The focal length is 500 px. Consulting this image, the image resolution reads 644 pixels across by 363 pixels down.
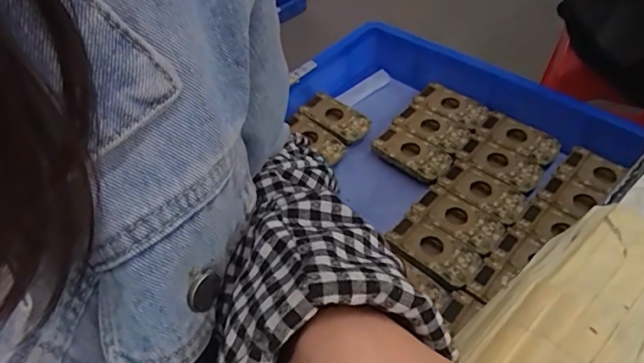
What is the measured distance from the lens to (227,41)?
204mm

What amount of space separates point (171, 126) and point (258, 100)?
0.067 meters

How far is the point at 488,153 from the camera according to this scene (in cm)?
60.8

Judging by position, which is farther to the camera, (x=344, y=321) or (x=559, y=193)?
(x=559, y=193)

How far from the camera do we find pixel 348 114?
67.2 centimetres

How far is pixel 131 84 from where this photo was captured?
0.549ft

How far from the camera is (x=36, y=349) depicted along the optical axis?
185 millimetres

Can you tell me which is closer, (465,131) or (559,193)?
(559,193)

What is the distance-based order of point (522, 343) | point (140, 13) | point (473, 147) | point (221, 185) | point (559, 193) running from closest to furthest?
1. point (140, 13)
2. point (221, 185)
3. point (522, 343)
4. point (559, 193)
5. point (473, 147)

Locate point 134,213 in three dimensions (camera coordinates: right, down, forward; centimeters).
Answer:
(-6.5, 1.1, 17.5)

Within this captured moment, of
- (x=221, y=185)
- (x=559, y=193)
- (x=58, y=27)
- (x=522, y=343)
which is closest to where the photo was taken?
(x=58, y=27)

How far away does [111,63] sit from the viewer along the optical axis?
16.3cm

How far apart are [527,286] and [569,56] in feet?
2.347

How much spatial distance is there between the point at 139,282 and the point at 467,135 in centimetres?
52.3

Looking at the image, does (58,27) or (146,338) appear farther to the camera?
(146,338)

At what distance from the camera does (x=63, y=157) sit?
159 millimetres

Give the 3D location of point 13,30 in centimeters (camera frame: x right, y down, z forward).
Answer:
(-9.2, -4.5, 14.9)

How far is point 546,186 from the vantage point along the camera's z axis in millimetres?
572

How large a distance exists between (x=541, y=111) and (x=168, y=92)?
0.541 m

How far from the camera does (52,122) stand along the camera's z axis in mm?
156

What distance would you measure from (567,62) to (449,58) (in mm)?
332

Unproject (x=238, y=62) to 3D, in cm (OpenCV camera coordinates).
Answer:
(-3.5, -4.9, 20.8)

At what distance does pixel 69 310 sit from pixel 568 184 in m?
0.527
